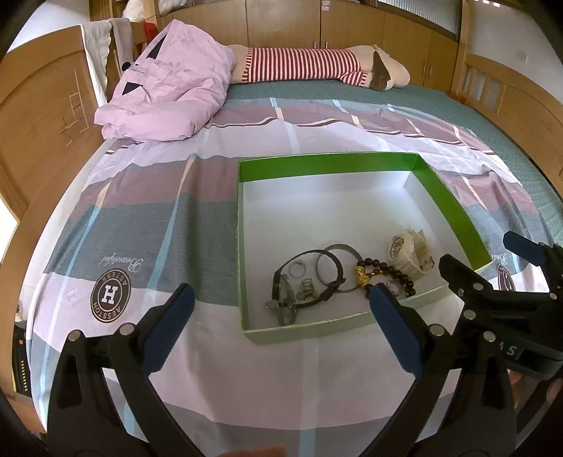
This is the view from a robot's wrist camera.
What distance is point (323, 382) from the camera at?
(A) 16.0 centimetres (B) 22.7 centimetres
(A) 16.0 centimetres
What's the camera's distance to point (204, 324)?
(A) 11.1 centimetres (B) 19.7 centimetres
(B) 19.7 centimetres
Quick sanity check: point (301, 335) more than 6.9 centimetres out from the camera?
(A) No (B) Yes
(B) Yes
